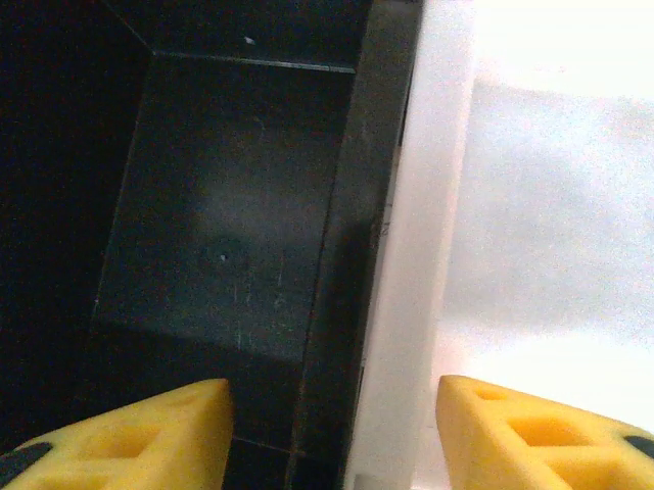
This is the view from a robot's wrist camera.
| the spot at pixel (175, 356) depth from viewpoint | 148mm. |
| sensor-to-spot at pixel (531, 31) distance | 117mm. |
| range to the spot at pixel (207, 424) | 75mm. |
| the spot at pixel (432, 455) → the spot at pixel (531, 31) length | 138mm. |
